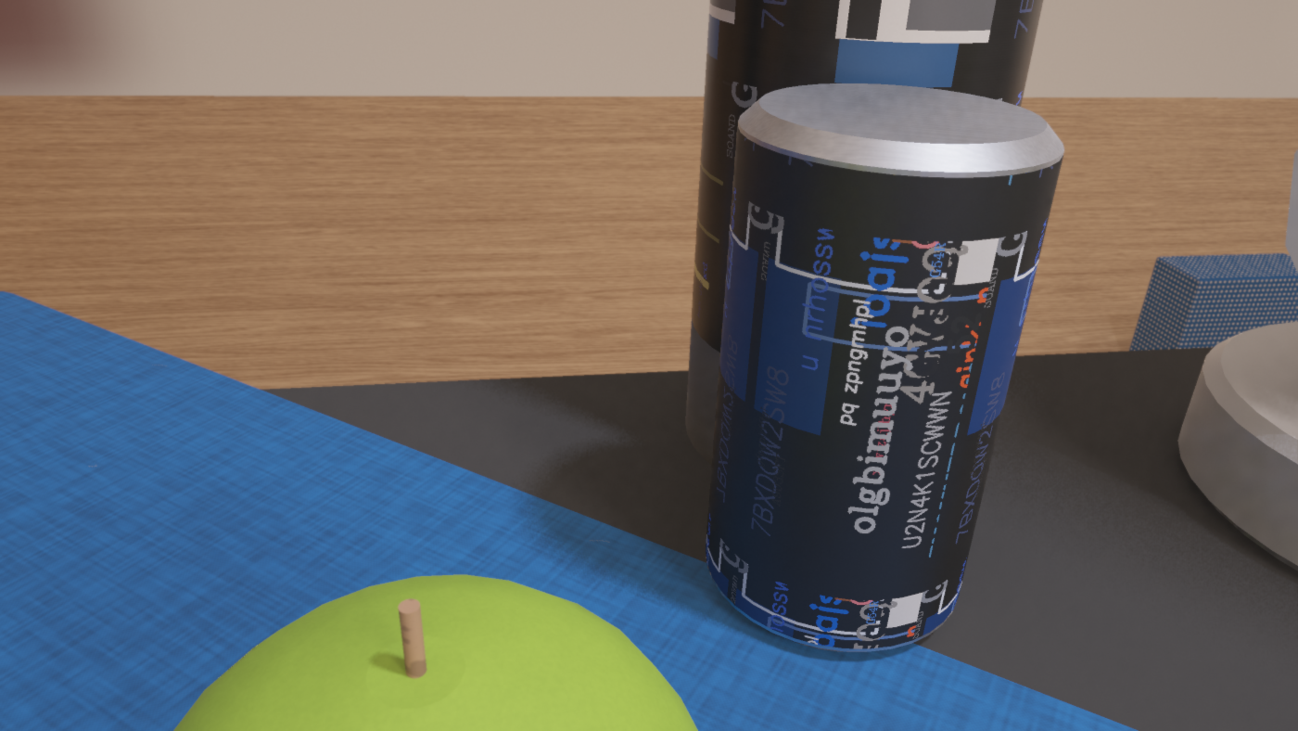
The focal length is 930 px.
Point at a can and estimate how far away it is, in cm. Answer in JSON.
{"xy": [868, 351], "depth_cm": 18.2}
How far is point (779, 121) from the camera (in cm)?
18.1
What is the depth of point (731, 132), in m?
0.249
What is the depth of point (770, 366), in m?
0.195
